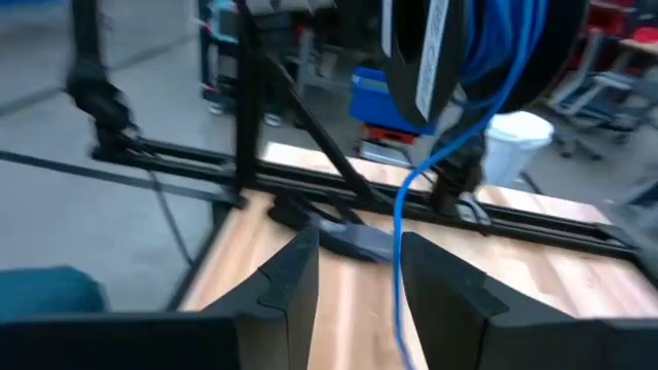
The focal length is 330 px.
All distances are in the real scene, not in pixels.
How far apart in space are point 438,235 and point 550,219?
0.256 m

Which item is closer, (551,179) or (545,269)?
(545,269)

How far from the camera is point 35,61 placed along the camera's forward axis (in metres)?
2.670

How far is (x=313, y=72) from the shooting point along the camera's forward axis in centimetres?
249.5

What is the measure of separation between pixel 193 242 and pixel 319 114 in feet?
5.094

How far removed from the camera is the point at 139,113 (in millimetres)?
2264

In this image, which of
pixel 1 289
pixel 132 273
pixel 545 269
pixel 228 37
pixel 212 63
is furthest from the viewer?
pixel 212 63

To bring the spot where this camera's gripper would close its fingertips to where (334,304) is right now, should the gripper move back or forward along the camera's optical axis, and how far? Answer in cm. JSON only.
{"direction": "forward", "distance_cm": 31.7}

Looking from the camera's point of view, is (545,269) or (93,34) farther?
(545,269)

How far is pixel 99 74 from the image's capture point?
0.506 metres

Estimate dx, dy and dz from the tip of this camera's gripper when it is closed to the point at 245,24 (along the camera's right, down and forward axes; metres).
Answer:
(-0.058, -0.110, 0.076)

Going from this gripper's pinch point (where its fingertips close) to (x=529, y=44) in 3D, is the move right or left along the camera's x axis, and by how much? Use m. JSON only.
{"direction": "right", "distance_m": 0.043}

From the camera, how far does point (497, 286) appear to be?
68 mm

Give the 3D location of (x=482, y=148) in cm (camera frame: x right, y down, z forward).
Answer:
(23.7, -6.0, 51.7)

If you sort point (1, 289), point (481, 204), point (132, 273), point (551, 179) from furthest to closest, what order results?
point (551, 179) > point (132, 273) > point (481, 204) > point (1, 289)

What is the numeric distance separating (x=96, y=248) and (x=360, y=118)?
141.6 centimetres

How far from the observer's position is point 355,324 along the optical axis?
1.336 feet

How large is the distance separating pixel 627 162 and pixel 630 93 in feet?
2.118

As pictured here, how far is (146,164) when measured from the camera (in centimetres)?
58.6

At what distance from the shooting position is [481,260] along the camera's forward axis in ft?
1.777

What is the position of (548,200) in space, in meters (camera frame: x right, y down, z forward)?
(0.480, 0.031, 0.728)

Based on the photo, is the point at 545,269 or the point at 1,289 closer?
the point at 1,289

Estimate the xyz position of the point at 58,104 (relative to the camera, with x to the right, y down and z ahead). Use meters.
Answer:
(-1.805, -0.548, 2.185)

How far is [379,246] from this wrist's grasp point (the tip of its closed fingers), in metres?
0.394

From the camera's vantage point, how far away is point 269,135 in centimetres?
229.9

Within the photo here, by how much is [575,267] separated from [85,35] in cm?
86.8

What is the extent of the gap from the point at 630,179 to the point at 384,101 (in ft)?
8.286
